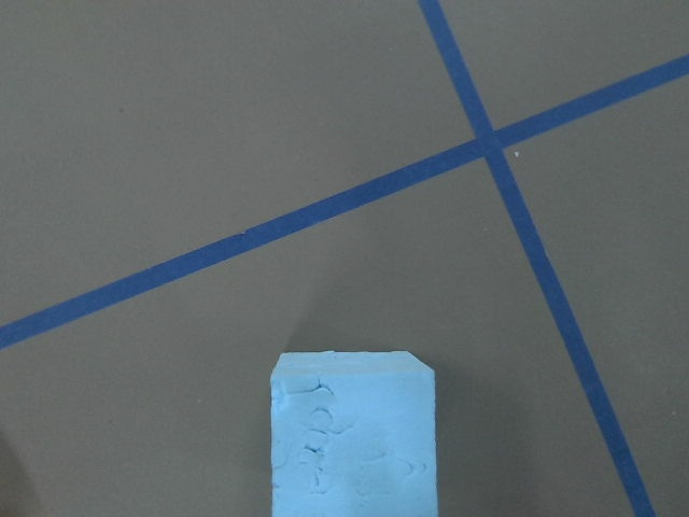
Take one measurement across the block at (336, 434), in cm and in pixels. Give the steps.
Real span ~ 5.9 cm
Edges: (271, 434), (435, 434)
Span in the image = 435 - 271 = 164 px
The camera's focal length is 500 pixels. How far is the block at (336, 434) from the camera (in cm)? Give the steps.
Depth = focal length * real span / span in the image = 500 * 5.9 / 164 = 18.0 cm
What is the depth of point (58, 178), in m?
0.240
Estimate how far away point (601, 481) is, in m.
0.247
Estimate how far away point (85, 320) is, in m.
0.237
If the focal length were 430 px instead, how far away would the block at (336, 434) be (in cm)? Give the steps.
Depth = focal length * real span / span in the image = 430 * 5.9 / 164 = 15.5 cm
